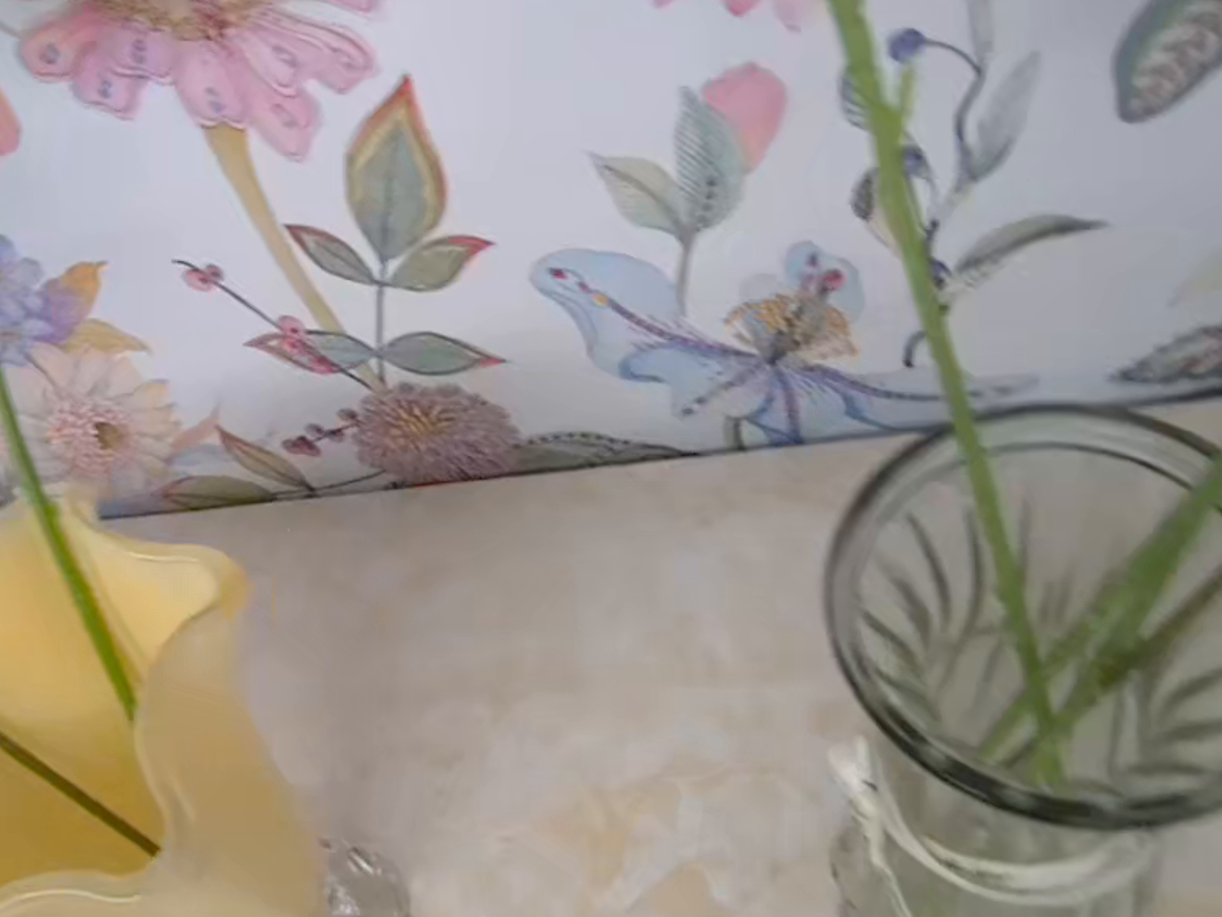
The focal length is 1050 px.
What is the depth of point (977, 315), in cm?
46.2
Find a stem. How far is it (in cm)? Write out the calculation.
Location: (225, 132)
Opposite edges: (220, 125), (321, 328)
Span in pixels = sqrt((321 - 220)**2 + (328 - 125)**2) = 227 px
True span ~ 9.7 cm
Distance = focal length * true span / span in pixels = 1050 * 9.7 / 227 = 44.9 cm
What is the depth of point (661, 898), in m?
0.429
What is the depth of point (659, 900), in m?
0.429
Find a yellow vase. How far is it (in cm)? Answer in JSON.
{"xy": [14, 913], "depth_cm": 23.7}
